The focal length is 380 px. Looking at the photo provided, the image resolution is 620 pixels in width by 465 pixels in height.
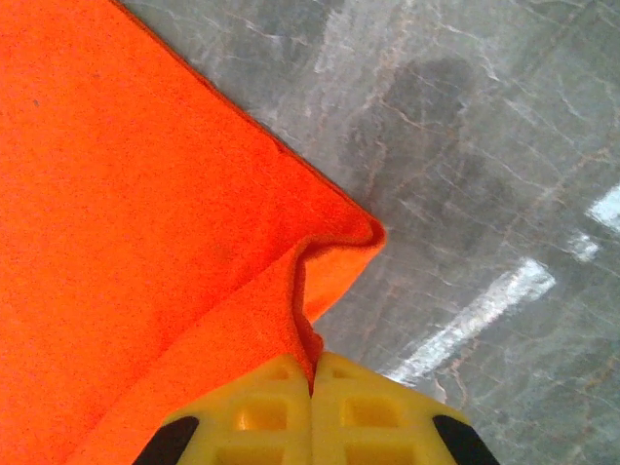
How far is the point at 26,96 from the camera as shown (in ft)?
0.54

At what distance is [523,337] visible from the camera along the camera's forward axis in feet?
0.48

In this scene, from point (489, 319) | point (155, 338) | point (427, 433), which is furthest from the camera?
point (155, 338)

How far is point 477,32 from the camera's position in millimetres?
118

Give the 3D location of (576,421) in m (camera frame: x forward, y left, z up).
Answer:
(0.152, -0.108, -0.076)

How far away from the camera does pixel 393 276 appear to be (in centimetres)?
15.2

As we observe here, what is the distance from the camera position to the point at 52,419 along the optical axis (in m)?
0.20

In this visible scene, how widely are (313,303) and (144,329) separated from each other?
0.284 feet

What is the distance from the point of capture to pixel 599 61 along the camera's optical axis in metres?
0.11

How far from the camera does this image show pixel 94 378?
19.2 cm

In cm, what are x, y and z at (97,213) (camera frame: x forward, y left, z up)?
(17.1, 9.5, 0.8)

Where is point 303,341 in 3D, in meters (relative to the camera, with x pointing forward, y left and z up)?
(0.093, 0.002, -0.027)

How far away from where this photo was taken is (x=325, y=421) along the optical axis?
0.06m

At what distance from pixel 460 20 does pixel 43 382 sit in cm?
25.2

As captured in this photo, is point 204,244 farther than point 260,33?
Yes

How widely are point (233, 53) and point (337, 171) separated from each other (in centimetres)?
5.8

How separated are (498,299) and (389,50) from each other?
99 millimetres

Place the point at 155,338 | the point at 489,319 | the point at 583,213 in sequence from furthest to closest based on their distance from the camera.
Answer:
the point at 155,338 > the point at 489,319 > the point at 583,213

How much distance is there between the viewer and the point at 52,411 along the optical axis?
0.20 m

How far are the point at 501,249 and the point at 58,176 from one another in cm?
18.9

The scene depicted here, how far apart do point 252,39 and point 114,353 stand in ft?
0.51

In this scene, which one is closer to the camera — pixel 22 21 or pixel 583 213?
pixel 583 213

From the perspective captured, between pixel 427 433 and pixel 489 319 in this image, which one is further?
pixel 489 319
